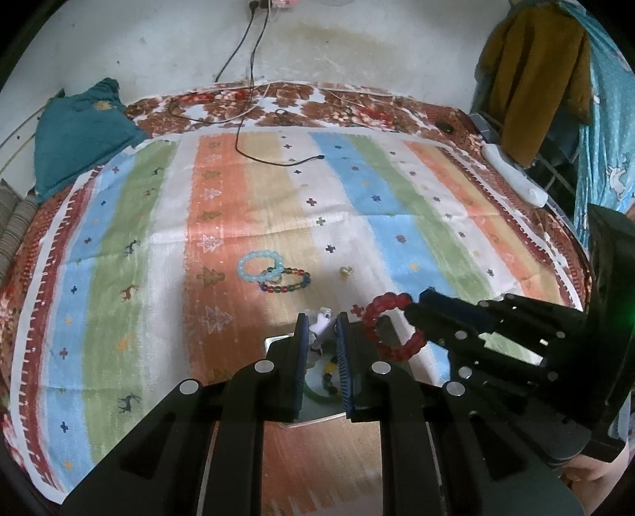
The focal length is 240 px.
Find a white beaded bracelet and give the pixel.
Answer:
[320, 322]

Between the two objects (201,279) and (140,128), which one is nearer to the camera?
(201,279)

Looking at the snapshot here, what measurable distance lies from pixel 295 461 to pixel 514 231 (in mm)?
774

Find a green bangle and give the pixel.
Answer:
(318, 391)

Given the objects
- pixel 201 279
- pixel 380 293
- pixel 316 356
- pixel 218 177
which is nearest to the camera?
pixel 316 356

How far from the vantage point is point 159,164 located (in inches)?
17.85

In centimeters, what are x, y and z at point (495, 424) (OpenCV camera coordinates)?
(5.1, 4.8, 4.6)

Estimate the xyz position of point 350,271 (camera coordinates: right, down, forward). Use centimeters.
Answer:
(4.4, 1.4, 36.9)

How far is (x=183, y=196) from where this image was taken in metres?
0.403

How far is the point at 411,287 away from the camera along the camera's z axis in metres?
0.368

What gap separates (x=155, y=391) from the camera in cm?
20.4

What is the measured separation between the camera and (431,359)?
292 millimetres

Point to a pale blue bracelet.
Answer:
(260, 267)

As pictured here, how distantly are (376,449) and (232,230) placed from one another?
0.370 meters

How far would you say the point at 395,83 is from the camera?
0.880m

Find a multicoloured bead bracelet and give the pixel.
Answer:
(286, 281)

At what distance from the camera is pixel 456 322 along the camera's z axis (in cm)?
12.7

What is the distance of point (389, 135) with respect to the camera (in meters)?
0.763

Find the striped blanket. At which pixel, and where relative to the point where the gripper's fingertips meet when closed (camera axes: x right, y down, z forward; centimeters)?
(397, 222), offset (14.6, -11.1, 32.3)

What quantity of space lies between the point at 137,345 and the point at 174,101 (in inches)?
34.39

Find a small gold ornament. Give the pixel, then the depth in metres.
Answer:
(345, 272), 0.367 metres

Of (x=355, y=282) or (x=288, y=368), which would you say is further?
(x=355, y=282)

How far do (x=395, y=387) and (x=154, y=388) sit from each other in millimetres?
280
